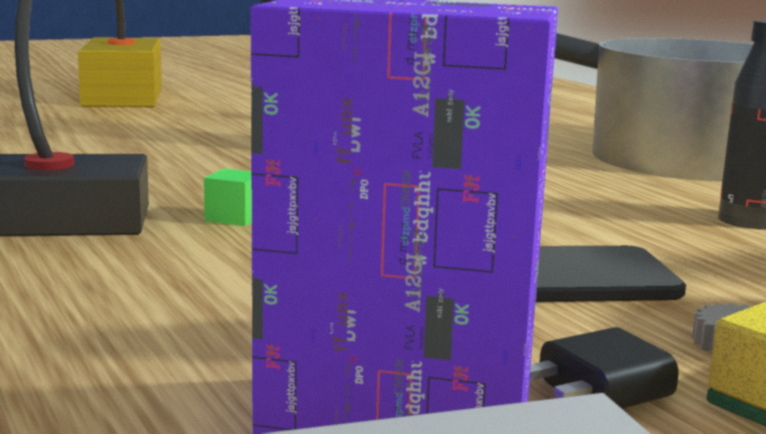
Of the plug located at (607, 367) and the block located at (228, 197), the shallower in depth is the plug.
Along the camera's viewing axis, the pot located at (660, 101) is 81.4 centimeters out.
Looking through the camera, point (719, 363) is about 42.4 centimeters away.
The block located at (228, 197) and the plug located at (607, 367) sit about 31.6 centimeters from each other.
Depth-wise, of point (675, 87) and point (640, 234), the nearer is point (640, 234).
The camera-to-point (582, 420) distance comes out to 28.1 centimeters.
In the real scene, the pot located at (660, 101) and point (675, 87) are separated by 1.6 centimeters, point to point.
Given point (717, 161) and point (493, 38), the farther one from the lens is point (717, 161).
